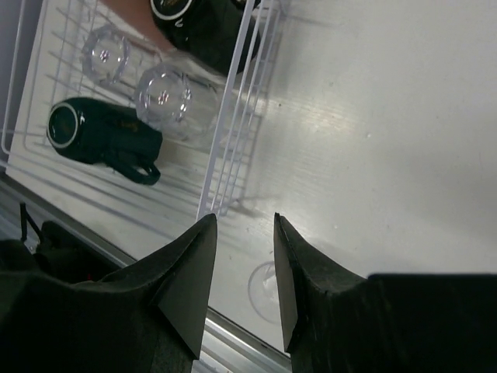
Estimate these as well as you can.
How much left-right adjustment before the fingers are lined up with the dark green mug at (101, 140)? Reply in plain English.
Probably 16.3 centimetres to the left.

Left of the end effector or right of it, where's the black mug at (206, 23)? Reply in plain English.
Left.

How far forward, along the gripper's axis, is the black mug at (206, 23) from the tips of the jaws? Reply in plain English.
Approximately 21.2 centimetres.

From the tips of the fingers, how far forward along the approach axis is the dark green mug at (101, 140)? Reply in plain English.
About 16.5 centimetres along the axis.

